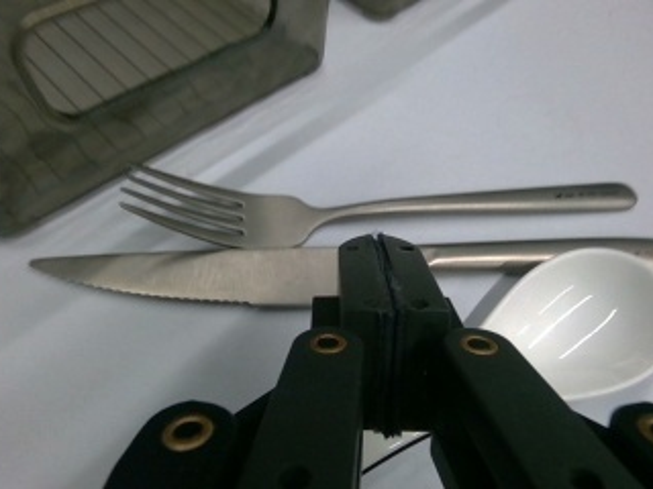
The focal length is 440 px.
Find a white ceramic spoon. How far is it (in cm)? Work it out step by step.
Location: (588, 314)
Endpoints: (534, 267), (652, 371)
Apparent size = sqrt((652 - 534)^2 + (371 - 267)^2) = 157 px
True size ≈ 5.1 cm
Depth = focal length * true size / apparent size = 440 * 5.1 / 157 = 14.3 cm
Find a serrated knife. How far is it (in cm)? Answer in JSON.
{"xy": [201, 276], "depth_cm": 14.3}
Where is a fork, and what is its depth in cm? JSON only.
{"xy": [313, 214], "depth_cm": 16.3}
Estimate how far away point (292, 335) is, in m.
0.14
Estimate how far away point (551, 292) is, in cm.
14.7
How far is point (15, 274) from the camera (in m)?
0.14
